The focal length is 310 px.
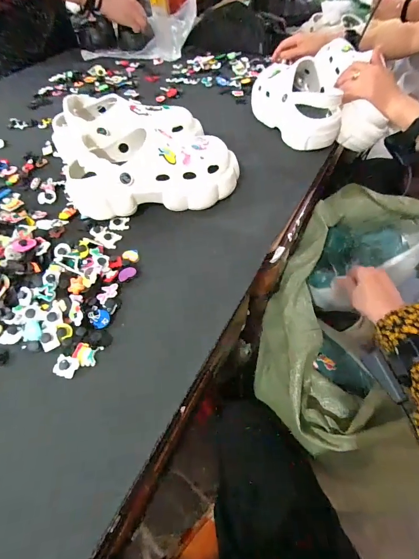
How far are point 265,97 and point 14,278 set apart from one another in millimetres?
576

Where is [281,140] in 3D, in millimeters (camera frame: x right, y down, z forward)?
(145, -278, 615)

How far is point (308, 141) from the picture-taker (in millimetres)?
574

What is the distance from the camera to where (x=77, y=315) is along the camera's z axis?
0.37 meters

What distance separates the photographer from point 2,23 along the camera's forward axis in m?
0.88

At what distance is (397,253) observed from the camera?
23.39 inches

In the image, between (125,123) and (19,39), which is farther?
(19,39)

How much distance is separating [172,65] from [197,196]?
67.1 centimetres

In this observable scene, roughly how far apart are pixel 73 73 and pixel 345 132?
0.78m

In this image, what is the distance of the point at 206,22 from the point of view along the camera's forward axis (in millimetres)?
920

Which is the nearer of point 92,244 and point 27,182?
point 92,244

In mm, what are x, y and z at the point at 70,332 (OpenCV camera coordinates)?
(-166, 63, 367)

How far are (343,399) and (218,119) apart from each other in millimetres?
637

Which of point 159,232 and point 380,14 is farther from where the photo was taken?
point 380,14

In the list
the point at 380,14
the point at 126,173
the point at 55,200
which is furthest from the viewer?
the point at 380,14

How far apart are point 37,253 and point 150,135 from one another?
238 millimetres

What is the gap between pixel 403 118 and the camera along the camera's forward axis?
0.55 metres

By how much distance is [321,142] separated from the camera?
0.58m

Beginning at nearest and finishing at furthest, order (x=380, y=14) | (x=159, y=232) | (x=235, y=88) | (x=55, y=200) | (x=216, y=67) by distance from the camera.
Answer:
(x=159, y=232) < (x=55, y=200) < (x=235, y=88) < (x=216, y=67) < (x=380, y=14)

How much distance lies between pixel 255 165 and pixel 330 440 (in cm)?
47.6

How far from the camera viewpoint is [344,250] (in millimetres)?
617

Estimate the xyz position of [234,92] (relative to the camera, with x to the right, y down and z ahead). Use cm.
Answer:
(6.4, -47.2, 77.6)

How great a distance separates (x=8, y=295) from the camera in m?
0.40
